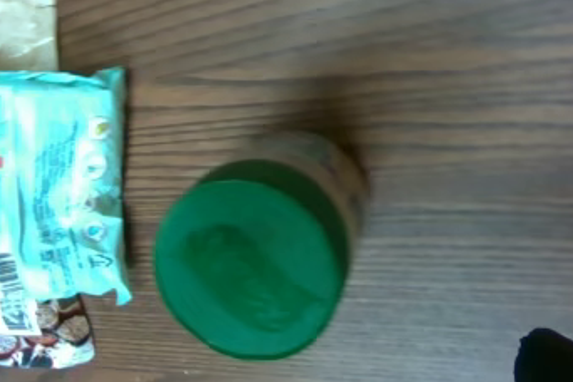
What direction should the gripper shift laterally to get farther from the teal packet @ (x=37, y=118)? Right
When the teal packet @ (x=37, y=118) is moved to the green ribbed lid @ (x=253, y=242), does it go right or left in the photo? Right
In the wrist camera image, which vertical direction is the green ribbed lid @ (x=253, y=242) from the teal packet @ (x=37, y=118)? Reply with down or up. Down
